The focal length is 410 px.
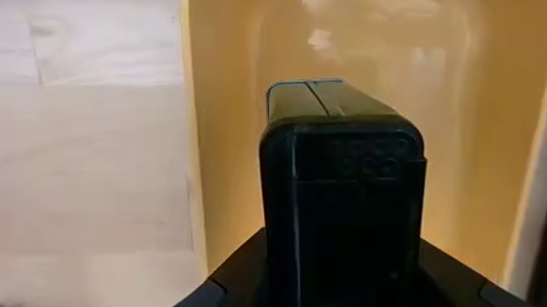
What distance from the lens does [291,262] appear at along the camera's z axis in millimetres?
77

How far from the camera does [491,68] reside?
0.19 meters

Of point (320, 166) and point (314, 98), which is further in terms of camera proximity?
point (314, 98)

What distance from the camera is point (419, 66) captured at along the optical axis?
0.650 ft

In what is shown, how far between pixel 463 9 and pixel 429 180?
87mm

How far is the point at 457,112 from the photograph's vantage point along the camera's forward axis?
204 mm

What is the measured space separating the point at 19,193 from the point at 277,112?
0.20 m

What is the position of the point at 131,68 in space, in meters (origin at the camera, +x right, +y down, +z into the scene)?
(-0.068, -0.041, 0.203)

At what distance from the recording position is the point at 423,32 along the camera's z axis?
19.4cm

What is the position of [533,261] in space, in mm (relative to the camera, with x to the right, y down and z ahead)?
(159, 66, 234)

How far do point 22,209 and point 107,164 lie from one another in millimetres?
56

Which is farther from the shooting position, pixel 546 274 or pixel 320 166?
pixel 546 274

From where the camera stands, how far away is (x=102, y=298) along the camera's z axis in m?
0.24

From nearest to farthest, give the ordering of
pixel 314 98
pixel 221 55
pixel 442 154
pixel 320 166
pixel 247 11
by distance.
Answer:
pixel 320 166, pixel 314 98, pixel 221 55, pixel 247 11, pixel 442 154

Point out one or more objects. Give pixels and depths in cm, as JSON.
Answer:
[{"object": "slim black spice tin", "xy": [341, 235], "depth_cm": 7.5}]

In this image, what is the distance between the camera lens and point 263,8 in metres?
0.19

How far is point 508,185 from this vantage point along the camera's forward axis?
175mm

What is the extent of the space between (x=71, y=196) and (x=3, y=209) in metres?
0.04
